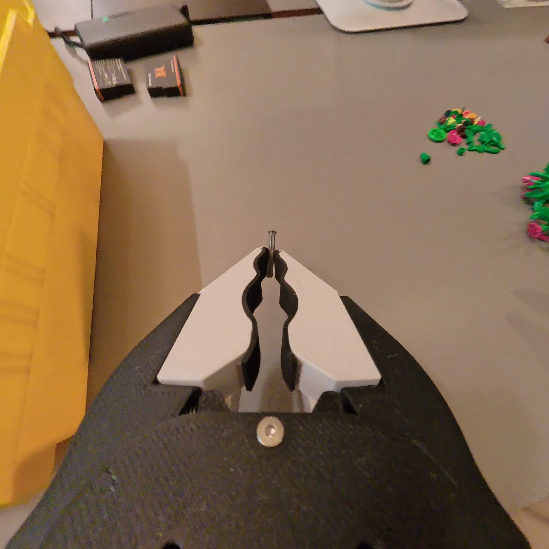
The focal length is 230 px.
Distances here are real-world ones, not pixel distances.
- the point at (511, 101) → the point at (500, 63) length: 8.3 cm
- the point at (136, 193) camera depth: 21.7 cm
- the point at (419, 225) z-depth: 21.8 cm
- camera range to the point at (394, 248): 20.7 cm
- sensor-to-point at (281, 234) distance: 20.8 cm
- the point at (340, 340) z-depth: 7.6 cm
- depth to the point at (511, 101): 29.0 cm
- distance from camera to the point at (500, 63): 32.0 cm
